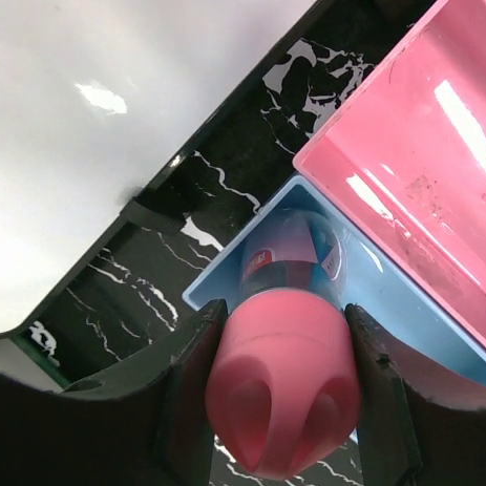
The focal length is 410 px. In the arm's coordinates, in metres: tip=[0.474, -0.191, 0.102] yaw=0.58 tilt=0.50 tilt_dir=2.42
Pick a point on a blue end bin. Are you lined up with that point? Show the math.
Blue end bin: at (414, 321)
Where the gripper would land: (288, 308)
Error right in the image ≈ 0.061 m
Error up in the image ≈ -0.047 m
Image right, in the arm's axes = (cos(yaw), sin(yaw)) = (cos(0.58), sin(0.58)) = (0.836, 0.548)
Image up, in the arm's axes = (-sin(yaw), cos(yaw)) = (-0.548, 0.836)
Move = error right × image right + error up × image up = 0.061 × (0.836, 0.548) + (-0.047) × (-0.548, 0.836) = (0.077, -0.006) m
New position = tip + move = (0.474, -0.191) + (0.077, -0.006) = (0.551, -0.197) m
Length of the move = √(0.077² + (-0.006)²) = 0.077 m
Lined up (within 0.02 m)? 0.077 ≥ 0.02, so no
